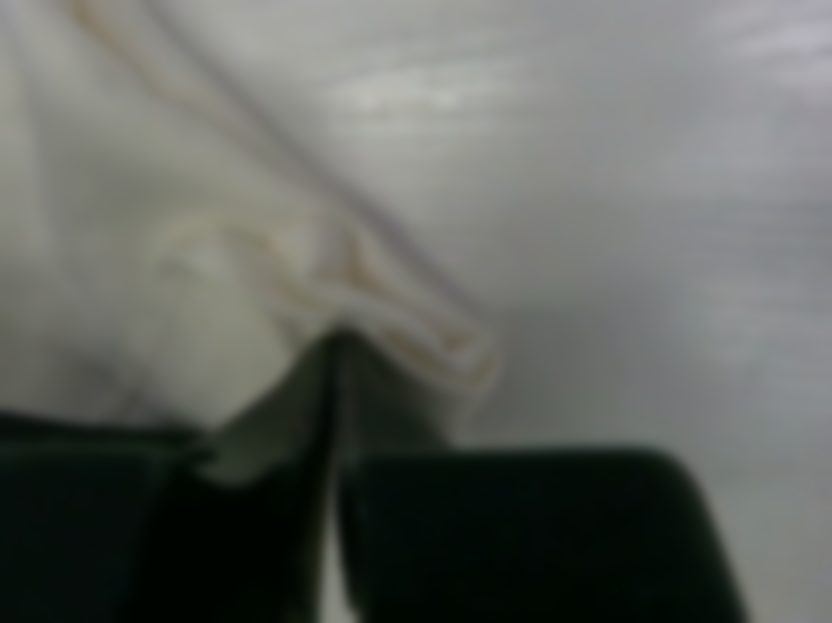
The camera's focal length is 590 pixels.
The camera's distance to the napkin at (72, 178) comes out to sixteen centimetres.
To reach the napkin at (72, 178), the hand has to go left.
